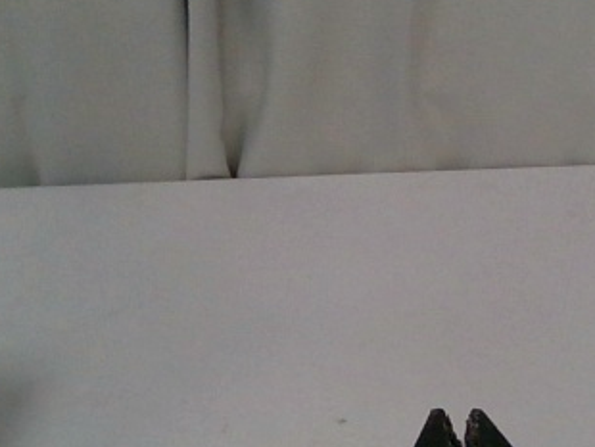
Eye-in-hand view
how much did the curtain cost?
can't tell from the photo

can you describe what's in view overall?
a mostly bare, pale flat surface fills the lower part of the view, with a greyish curtain-like fabric behind it. two dark gripper tips poke in at the bottom edge, right of centre. there's a tiny dark speck on the surface and a blurry shadowy patch at the lower left.

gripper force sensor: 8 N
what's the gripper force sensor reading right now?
8 N

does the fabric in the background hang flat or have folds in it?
it has vertical folds

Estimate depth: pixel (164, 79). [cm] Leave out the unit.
50.9

